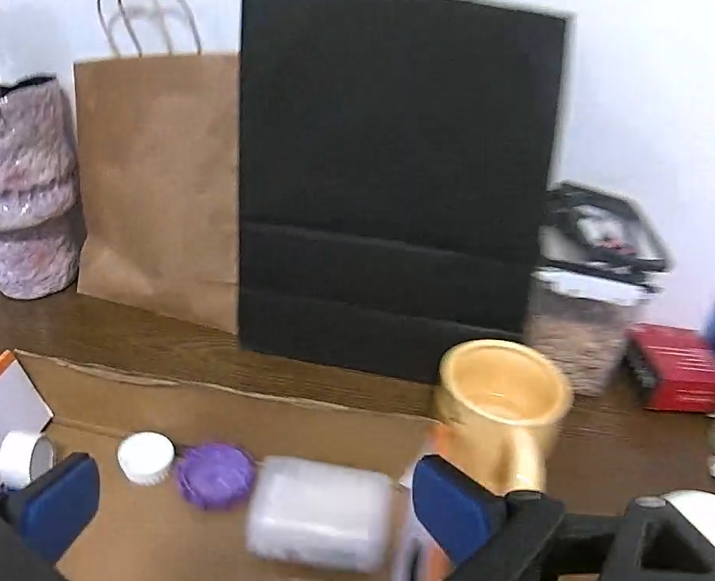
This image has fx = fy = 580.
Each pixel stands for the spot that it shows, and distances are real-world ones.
line length point [86, 280] to point [149, 409] = 265 mm
camera-nearest of point [407, 541] and point [409, 180] = Point [407, 541]
Euclidean distance point [149, 328] to point [407, 541] = 347 mm
farther one between point [233, 467] and point [51, 42] = Point [51, 42]
point [233, 467]–point [409, 180] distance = 249 mm
point [149, 328] range from camera = 553 mm
